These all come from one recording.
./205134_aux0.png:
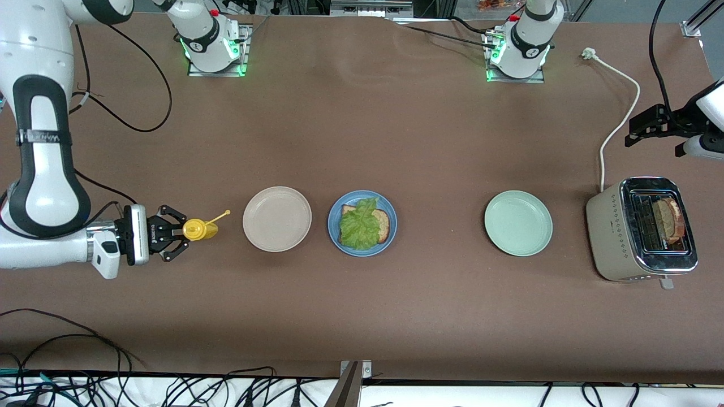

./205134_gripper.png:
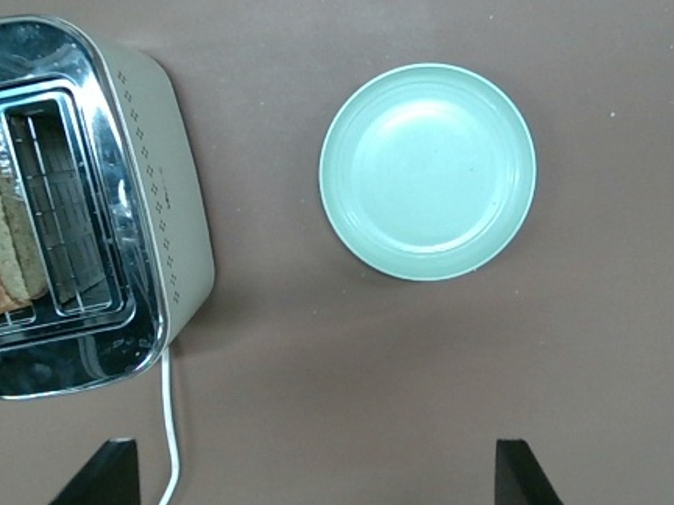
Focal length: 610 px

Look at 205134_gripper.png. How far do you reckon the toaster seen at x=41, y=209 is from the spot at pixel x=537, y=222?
42.9 cm
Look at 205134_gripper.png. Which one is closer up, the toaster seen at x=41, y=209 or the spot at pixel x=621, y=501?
The toaster seen at x=41, y=209
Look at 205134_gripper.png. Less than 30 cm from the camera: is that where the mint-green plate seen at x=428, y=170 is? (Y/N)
N
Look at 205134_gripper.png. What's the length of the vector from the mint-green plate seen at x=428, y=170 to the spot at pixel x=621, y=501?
40.8 cm
